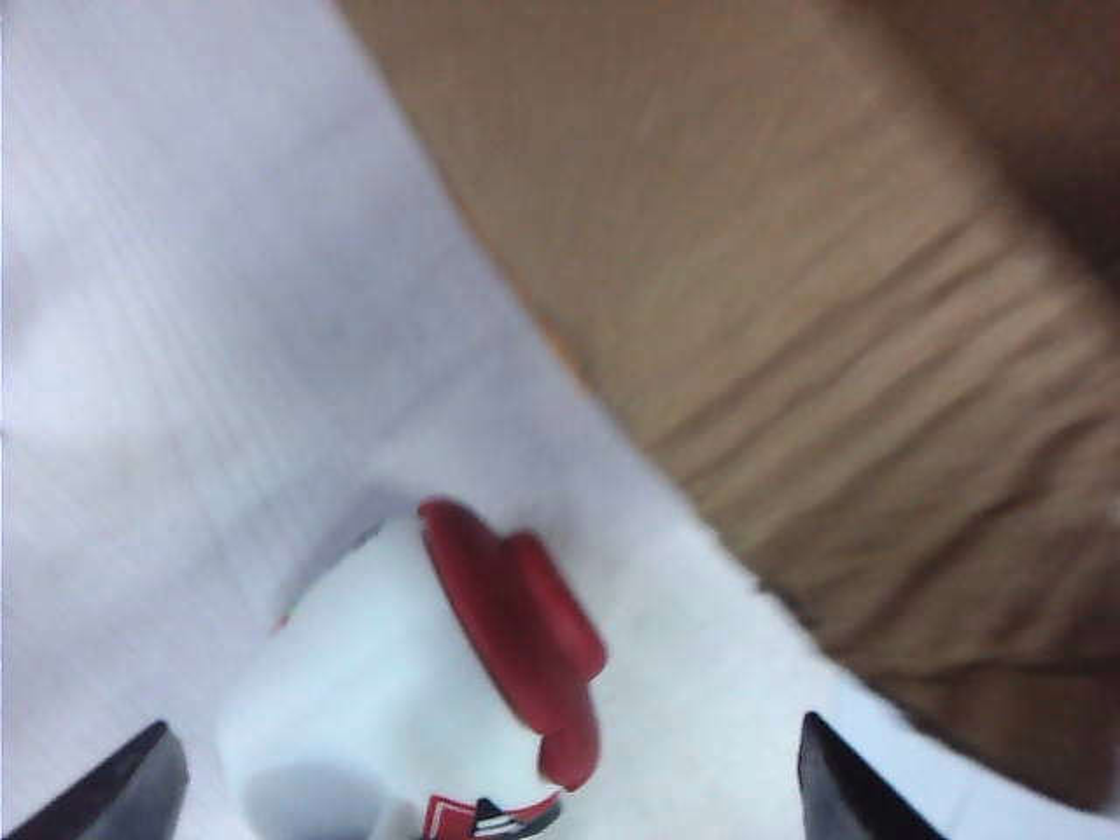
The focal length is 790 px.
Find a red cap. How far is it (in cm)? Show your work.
Pixel: (538, 646)
Edges: (461, 504), (597, 755)
Span in the image = sqrt((597 - 461)^2 + (755 - 504)^2) = 285 px
Actual span ≈ 6.0 cm
Depth = focal length * actual span / span in the image = 790 * 6.0 / 285 = 16.6 cm
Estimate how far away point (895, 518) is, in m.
0.090
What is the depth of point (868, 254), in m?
0.097
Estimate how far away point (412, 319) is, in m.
0.222
